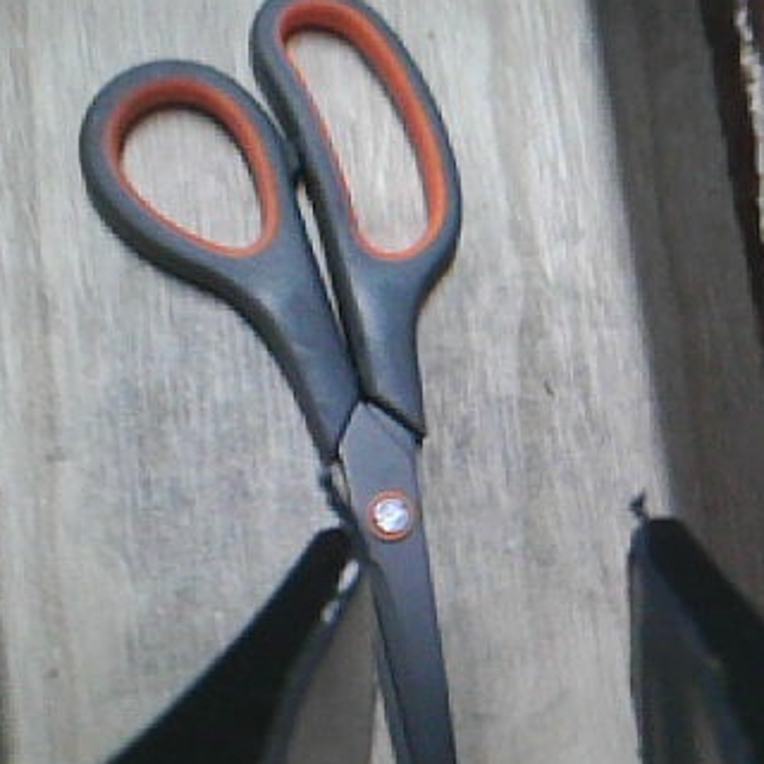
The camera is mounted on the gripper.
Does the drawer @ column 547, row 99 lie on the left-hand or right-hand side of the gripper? Right.
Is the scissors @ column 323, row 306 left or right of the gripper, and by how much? Left by 3.8 cm.
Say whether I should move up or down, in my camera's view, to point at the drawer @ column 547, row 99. Up.
